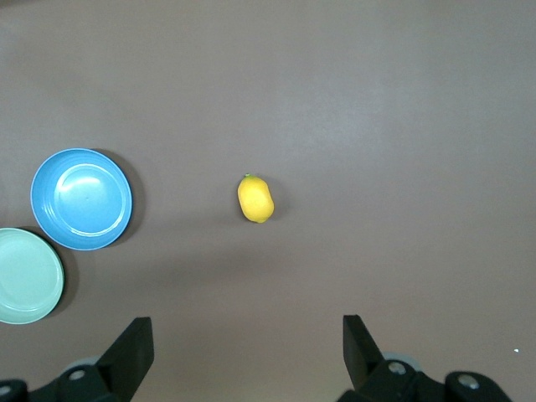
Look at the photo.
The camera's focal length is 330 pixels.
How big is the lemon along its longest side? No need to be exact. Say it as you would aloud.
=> Nine centimetres.
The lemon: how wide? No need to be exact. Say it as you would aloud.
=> Six centimetres.
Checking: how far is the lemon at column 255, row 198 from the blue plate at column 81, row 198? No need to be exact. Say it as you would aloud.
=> Thirty-five centimetres.
